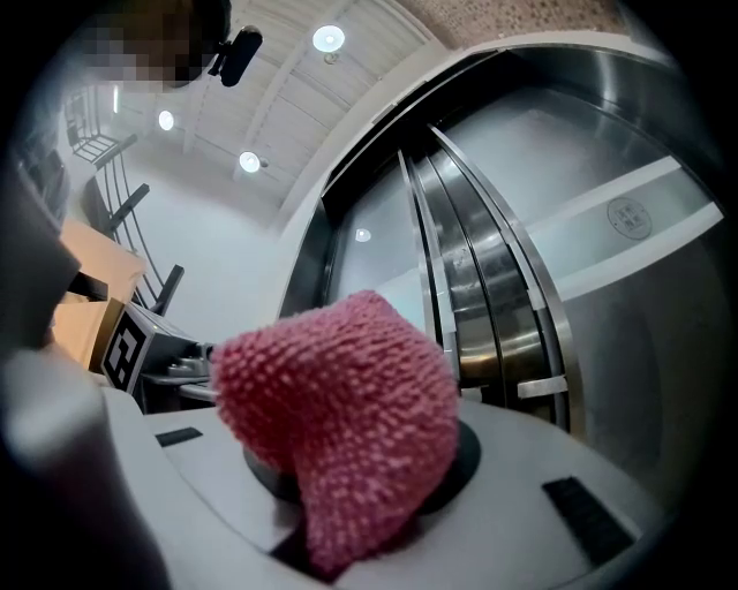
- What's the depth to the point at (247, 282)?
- 3424 mm.
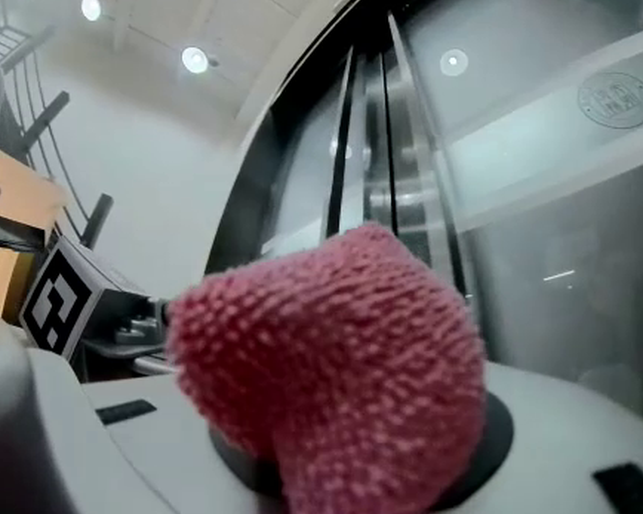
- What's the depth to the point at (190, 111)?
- 4129 mm.
